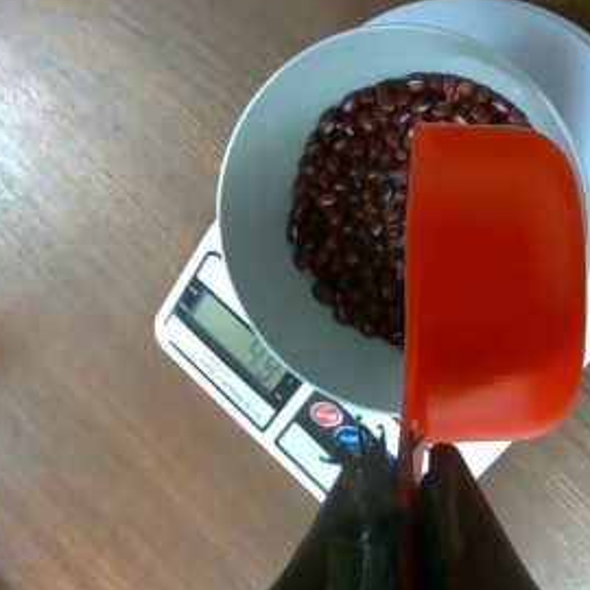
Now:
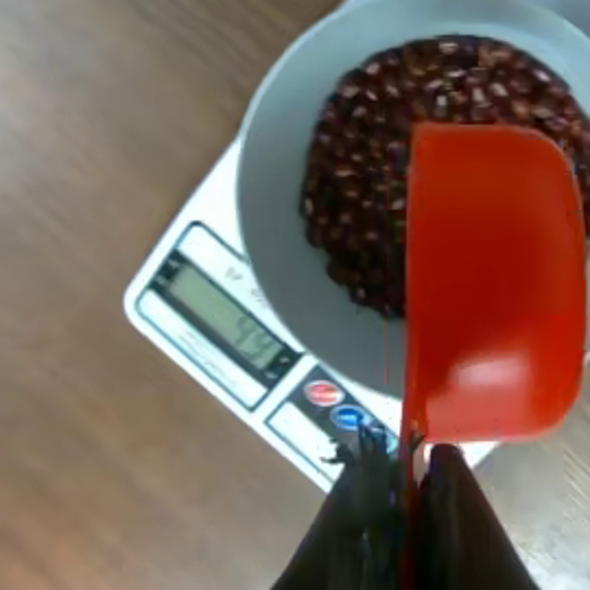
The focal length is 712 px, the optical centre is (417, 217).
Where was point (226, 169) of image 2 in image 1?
hidden
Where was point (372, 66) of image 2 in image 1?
[349, 104]
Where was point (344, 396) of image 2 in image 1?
[344, 417]
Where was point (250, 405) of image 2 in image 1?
[261, 425]
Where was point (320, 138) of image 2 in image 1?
[305, 171]
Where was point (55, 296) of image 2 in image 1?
[101, 323]
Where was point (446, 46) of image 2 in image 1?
[414, 84]
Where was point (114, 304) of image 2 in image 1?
[147, 330]
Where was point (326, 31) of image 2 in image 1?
[293, 72]
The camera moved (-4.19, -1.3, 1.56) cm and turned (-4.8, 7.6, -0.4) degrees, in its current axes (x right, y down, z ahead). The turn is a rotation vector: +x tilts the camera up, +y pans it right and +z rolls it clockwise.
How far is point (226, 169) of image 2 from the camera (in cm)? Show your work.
Match in image 1: hidden, so can't triangulate
Depth by eye ≈ 27.2 cm
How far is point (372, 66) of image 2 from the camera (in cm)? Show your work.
Match in image 1: (349, 104)
Lens distortion: small
With the camera's turn undone = (349, 104) rotated by (4.8, -7.6, 0.4) degrees = (251, 38)
Parallax in x = 251 - 372 = -121 px
Pixels from centre = 251 - 417 = -166 px
Depth = (focal length · move right - pixels from centre · move ahead) / parallax = (712 · (-4.19) - (-166) · 1.56) / (-121) = (-2983.28 - (-258.96)) / (-121) = -2724.32 / (-121) = 22.5 cm
